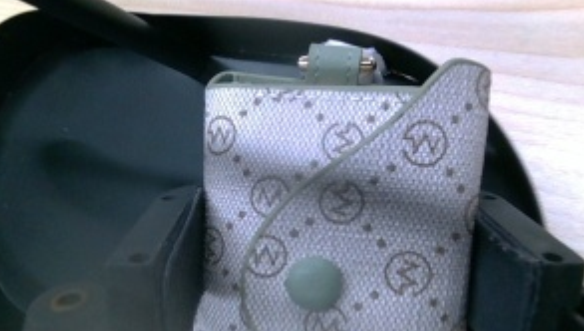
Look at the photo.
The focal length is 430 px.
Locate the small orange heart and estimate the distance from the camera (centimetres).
The camera can't see the small orange heart from here.
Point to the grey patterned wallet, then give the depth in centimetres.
<341, 250>, 7.3 centimeters
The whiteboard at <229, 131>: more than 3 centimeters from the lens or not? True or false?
I don't see the whiteboard anywhere in the frame.
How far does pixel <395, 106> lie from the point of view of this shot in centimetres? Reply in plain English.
Close to 7.4 centimeters.
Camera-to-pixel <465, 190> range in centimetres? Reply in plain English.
It's 7.2 centimeters away.
